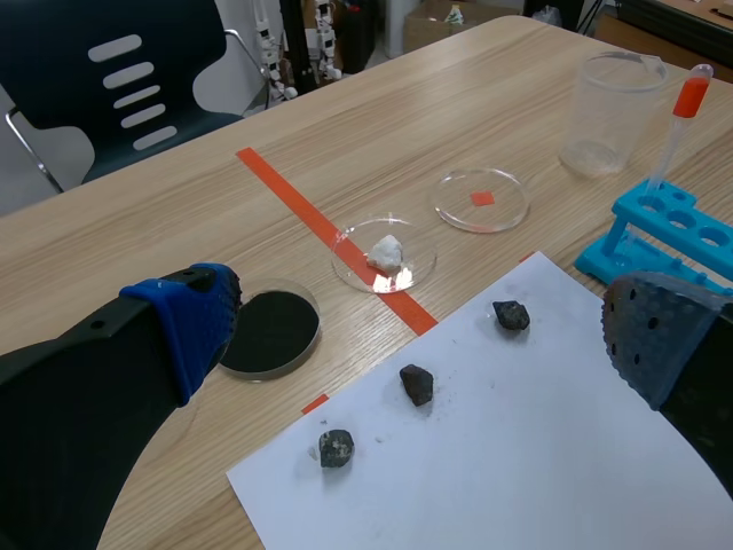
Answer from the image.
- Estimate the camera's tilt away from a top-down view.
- ~41°
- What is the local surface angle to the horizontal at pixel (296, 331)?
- ~2°
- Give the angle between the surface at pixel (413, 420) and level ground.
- ~1°
